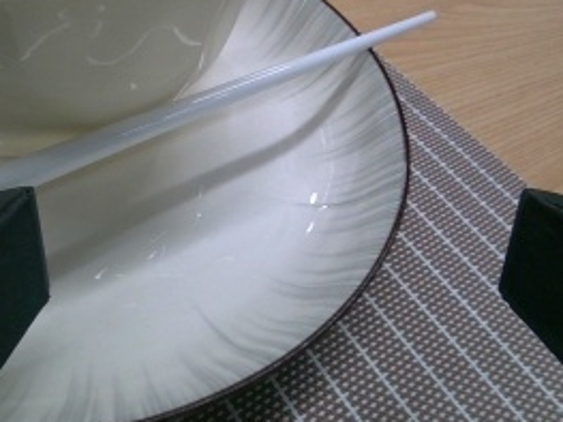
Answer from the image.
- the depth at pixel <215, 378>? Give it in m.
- It's roughly 0.087 meters from the lens.
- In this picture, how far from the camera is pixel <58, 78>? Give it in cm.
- I'd say 8.4 centimeters.
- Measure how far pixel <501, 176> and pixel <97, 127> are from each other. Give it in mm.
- It's about 147 millimeters.
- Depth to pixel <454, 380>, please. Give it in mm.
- Its depth is about 129 millimeters.
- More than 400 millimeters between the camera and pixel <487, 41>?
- no
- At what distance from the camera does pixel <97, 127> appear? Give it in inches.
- Estimated at 4.1 inches.
